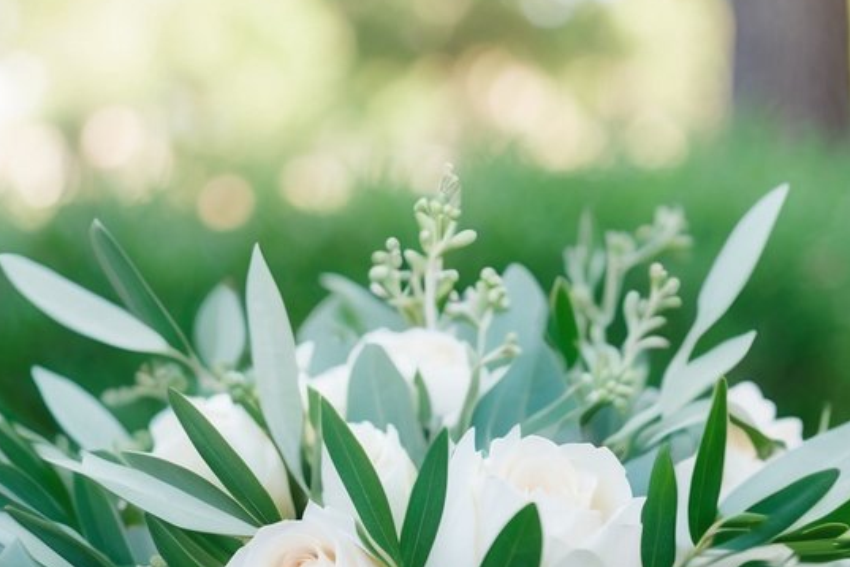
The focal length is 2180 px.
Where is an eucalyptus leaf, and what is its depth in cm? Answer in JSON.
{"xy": [274, 361], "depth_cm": 81.5}
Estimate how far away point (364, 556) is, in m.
0.78
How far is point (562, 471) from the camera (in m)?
0.78
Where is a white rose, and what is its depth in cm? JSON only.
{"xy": [567, 536], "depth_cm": 75.8}
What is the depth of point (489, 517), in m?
0.77
